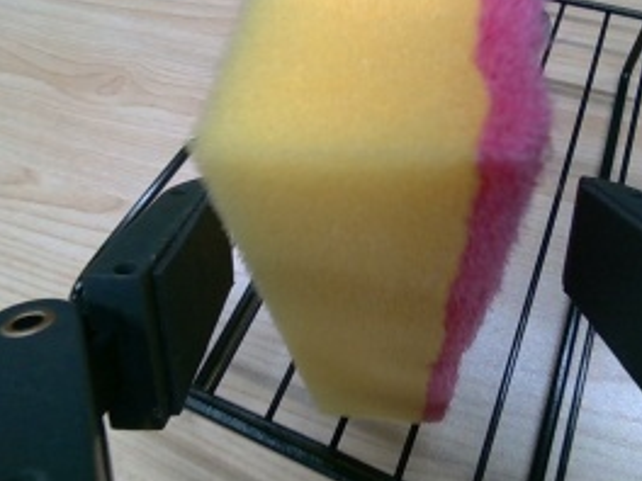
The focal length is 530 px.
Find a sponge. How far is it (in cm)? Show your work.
Location: (370, 144)
Edge pixels: (198, 161), (541, 161)
Span in the image = 541 - 198 = 343 px
Real span ≈ 2.9 cm
Distance from the camera = focal length · real span / span in the image = 530 · 2.9 / 343 = 4.5 cm
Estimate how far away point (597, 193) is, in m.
0.093
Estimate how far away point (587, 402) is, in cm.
16.3
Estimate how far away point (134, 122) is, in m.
0.246
